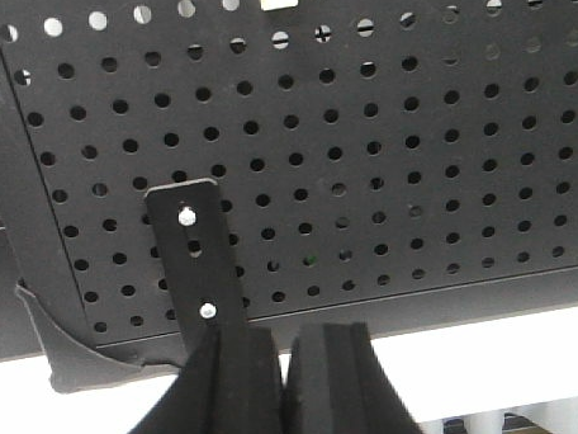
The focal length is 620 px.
range to pixel <530, 368> (centimetres): 29
pixel <302, 433> camera distance (centimetres): 8
range pixel <174, 66> to pixel <454, 104> (centimetres): 11
